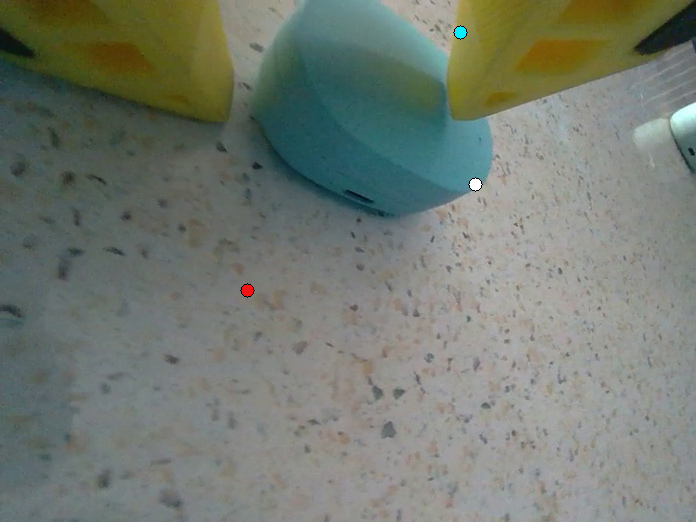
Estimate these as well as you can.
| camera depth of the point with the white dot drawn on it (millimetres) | 101 |
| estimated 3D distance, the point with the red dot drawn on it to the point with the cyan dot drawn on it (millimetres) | 67 |
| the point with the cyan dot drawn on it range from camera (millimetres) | 85 |
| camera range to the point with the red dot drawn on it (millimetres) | 85 |
